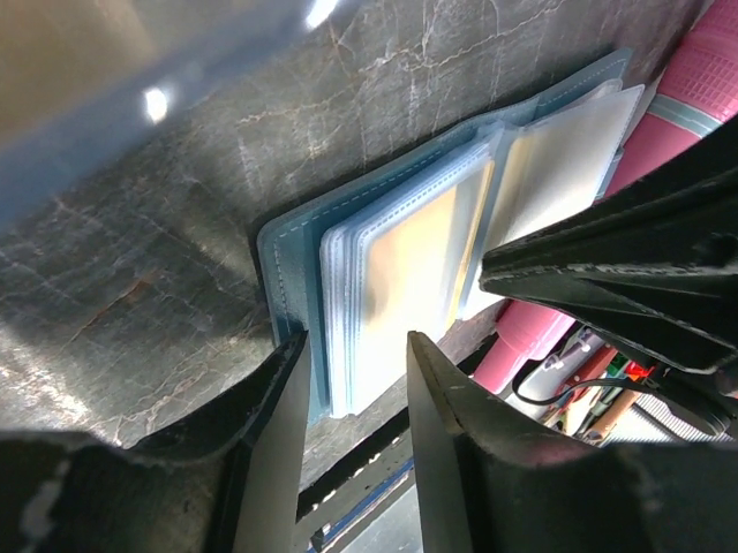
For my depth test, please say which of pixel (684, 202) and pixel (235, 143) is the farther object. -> Pixel (684, 202).
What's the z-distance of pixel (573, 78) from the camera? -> 168 millimetres.
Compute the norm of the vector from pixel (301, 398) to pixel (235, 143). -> 60 millimetres.
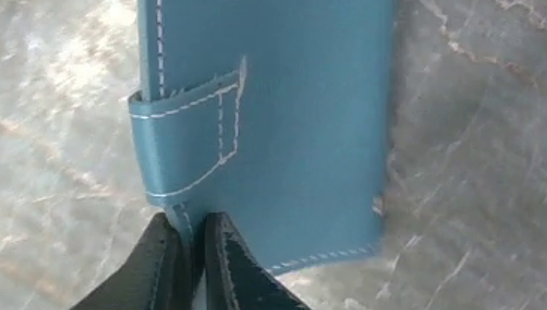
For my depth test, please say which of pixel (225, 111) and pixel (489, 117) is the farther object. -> Pixel (489, 117).
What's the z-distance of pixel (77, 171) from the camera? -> 212 millimetres.
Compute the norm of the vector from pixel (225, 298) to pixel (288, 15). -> 77 millimetres.
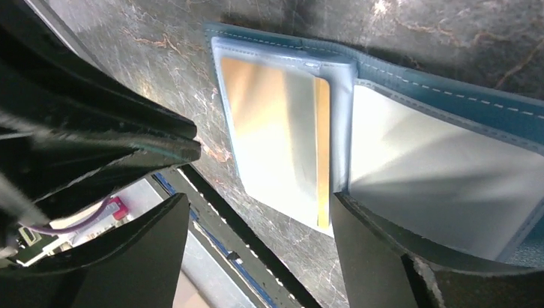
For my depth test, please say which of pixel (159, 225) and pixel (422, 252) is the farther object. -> Pixel (159, 225).
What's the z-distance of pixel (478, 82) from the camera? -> 91 millimetres.
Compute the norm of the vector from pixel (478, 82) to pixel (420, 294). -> 61 millimetres.
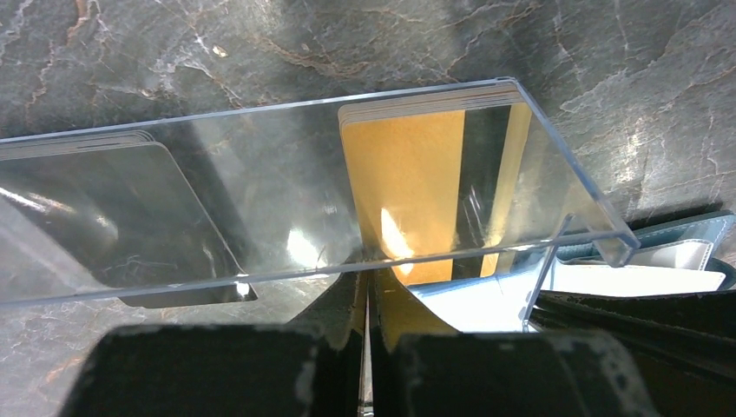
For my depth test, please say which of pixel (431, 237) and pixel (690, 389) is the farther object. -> Pixel (431, 237).
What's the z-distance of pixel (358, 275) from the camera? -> 112 millimetres.
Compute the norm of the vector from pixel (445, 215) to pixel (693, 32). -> 89 millimetres.
